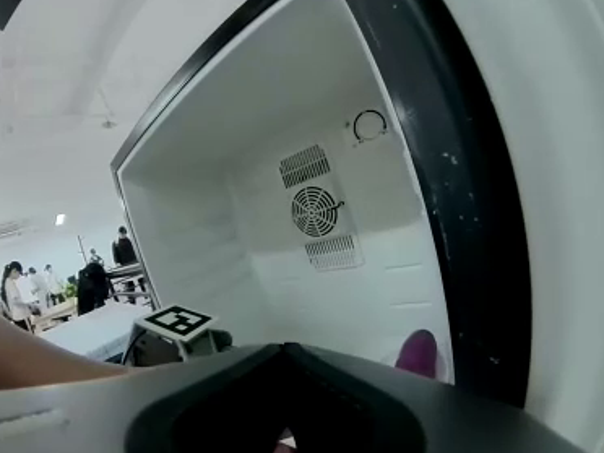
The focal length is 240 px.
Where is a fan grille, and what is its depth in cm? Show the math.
Pixel: (315, 210)
Edges: (317, 187), (317, 236)
Size in the image = 236 - 187 = 49 px
Actual size ≈ 8.2 cm
Distance = focal length · actual size / size in the image = 240 · 8.2 / 49 = 40.2 cm
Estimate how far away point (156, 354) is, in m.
0.214
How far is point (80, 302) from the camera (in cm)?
203.2
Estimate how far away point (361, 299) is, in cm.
39.8
